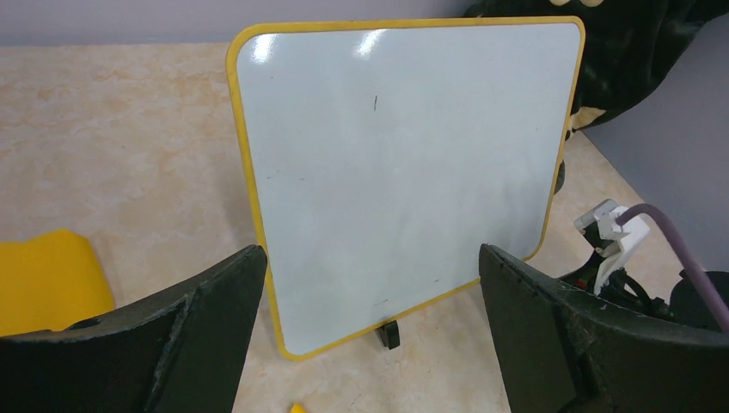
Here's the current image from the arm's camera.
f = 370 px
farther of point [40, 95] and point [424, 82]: Point [40, 95].
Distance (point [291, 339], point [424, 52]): 26 centimeters.
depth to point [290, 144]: 26 centimeters.
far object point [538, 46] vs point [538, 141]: Point [538, 141].
